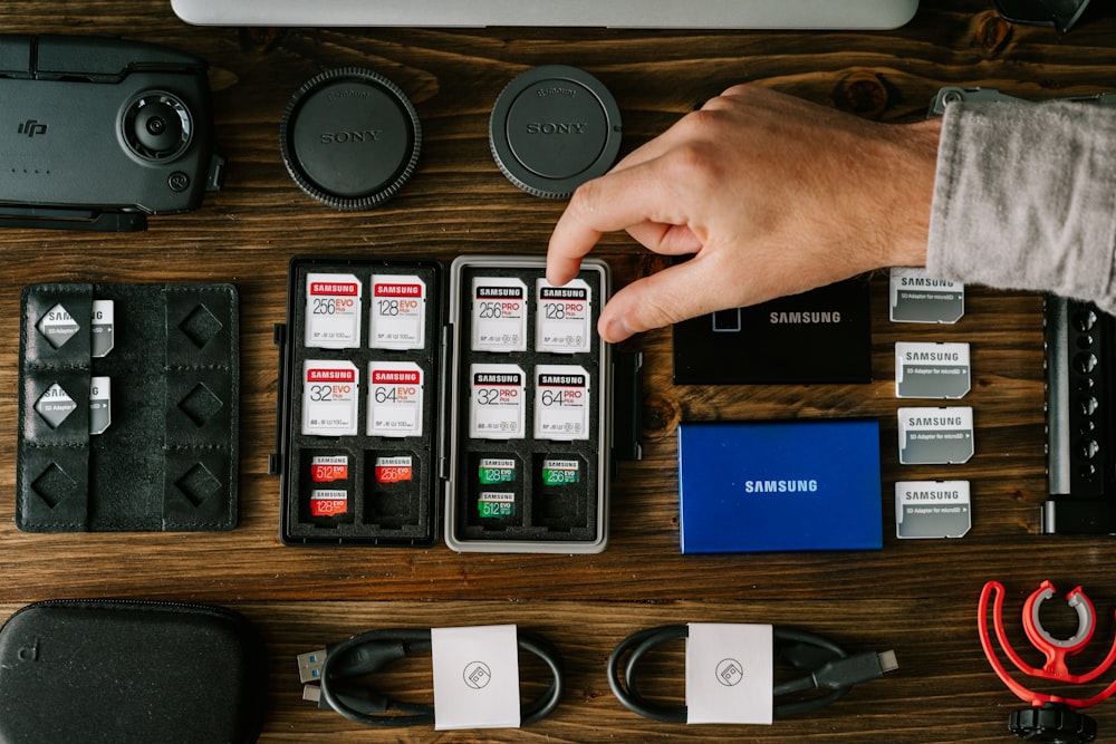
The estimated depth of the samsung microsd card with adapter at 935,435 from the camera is 515 mm.
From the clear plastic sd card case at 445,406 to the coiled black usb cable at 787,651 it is 182 mm.
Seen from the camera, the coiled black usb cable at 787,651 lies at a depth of 510 mm.
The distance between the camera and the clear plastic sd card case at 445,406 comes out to 506 mm.
